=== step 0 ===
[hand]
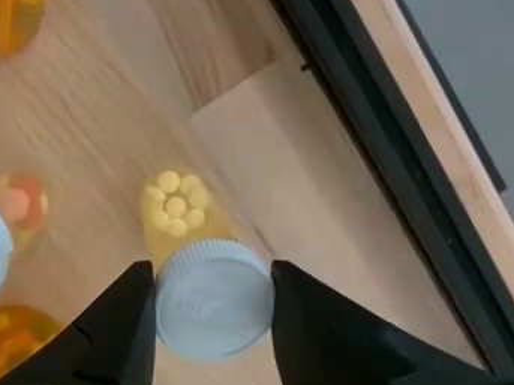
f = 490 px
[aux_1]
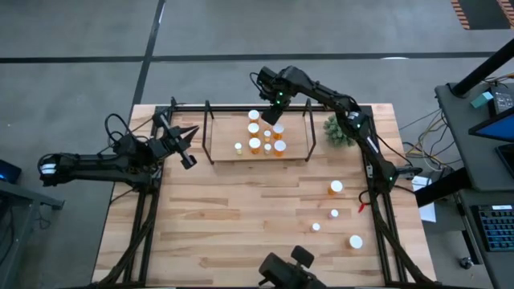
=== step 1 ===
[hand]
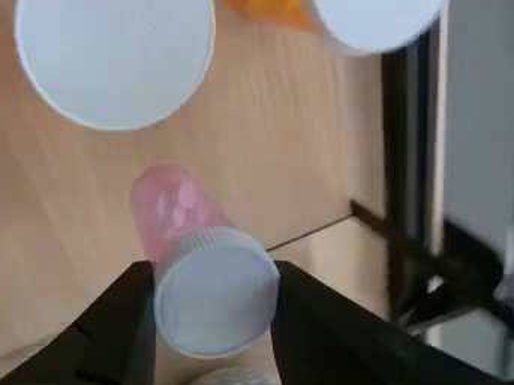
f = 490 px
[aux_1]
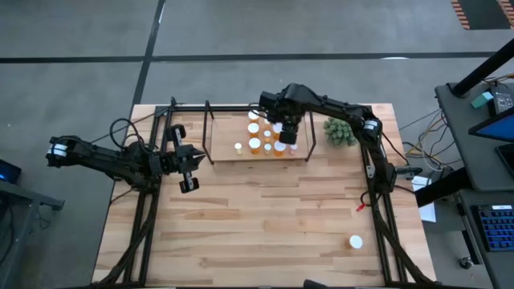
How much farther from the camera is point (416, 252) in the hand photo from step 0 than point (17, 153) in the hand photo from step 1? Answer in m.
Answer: 0.07
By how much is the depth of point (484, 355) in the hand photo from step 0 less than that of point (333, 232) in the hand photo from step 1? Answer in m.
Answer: 0.07
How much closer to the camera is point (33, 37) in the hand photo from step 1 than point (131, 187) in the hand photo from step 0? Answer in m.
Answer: 0.06
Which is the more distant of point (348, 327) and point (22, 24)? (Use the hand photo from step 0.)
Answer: point (22, 24)
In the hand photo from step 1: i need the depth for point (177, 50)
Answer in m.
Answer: 0.11
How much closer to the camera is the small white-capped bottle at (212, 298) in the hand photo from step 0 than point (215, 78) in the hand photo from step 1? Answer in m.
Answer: 0.09
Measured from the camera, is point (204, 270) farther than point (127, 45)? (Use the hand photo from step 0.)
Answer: no
